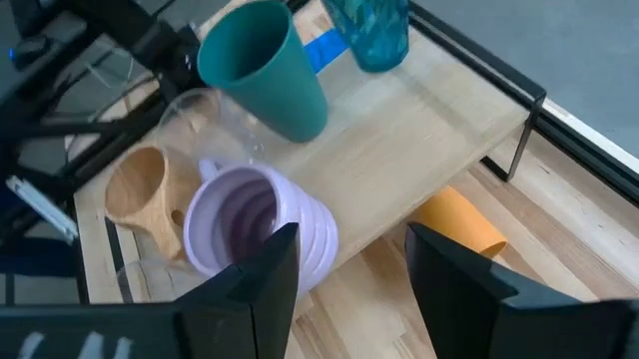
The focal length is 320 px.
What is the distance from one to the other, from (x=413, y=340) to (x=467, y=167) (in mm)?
217

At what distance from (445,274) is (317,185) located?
0.811ft

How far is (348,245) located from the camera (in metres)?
0.288

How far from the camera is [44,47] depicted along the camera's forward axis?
33.22 inches

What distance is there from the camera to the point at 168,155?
1.064 feet

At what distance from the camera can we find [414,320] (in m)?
0.378

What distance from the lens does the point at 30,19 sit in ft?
2.904

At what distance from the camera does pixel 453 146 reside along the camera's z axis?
28.9cm

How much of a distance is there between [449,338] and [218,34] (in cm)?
28.1

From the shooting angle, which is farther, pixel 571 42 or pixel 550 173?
pixel 571 42

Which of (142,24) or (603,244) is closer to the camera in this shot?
(603,244)

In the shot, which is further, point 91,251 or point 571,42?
point 571,42

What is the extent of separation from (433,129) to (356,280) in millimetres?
222

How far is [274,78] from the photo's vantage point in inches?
9.69

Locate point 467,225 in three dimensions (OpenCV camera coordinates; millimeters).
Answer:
(146, 47, 331)

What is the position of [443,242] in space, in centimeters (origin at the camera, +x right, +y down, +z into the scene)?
(3.2, 1.7, 8.6)

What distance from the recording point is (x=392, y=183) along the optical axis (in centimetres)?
29.6

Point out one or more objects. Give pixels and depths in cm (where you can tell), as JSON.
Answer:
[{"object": "orange cup", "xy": [456, 224], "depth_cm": 33.7}, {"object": "dark green cup", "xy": [265, 65]}, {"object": "clear glass", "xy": [215, 119]}, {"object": "teal tumbler", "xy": [366, 29], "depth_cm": 29.2}, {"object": "shelf", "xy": [419, 130], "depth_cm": 30.6}, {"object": "tan mug", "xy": [139, 189], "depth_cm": 36.0}]
